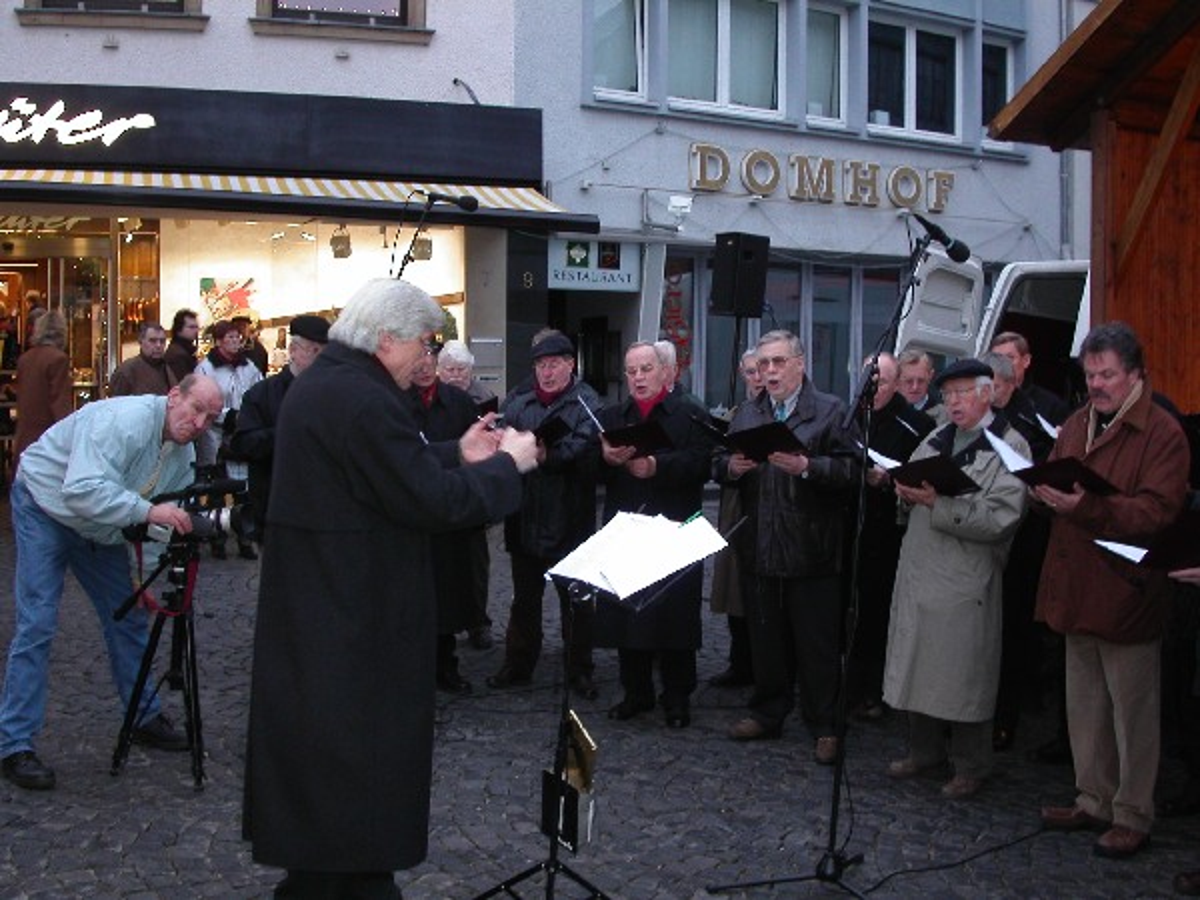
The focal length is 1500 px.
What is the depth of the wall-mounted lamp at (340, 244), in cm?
1618.8
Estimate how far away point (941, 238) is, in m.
6.184
